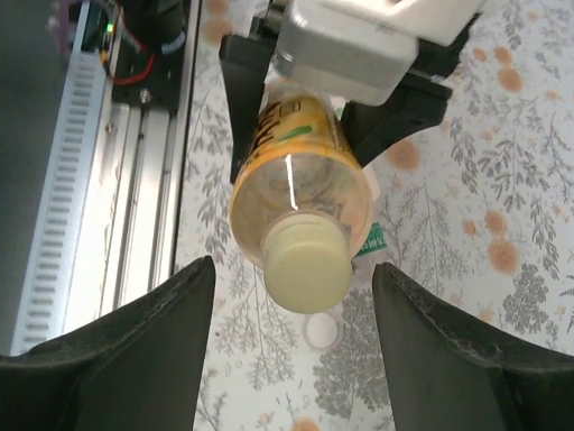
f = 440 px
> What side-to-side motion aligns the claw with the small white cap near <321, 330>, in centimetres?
About 2.5 centimetres to the right.
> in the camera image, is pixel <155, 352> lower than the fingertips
Yes.
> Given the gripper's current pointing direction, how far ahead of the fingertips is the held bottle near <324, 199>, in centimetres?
3.5 centimetres more.
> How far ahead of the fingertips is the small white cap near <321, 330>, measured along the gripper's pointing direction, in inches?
Something like 4.7 inches.
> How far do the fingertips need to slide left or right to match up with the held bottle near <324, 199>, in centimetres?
About 1.2 centimetres to the right, I think.
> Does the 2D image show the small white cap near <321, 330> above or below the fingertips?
The small white cap near <321, 330> appears below the fingertips in the 2D image.
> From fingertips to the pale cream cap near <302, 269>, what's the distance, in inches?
roughly 0.2 inches
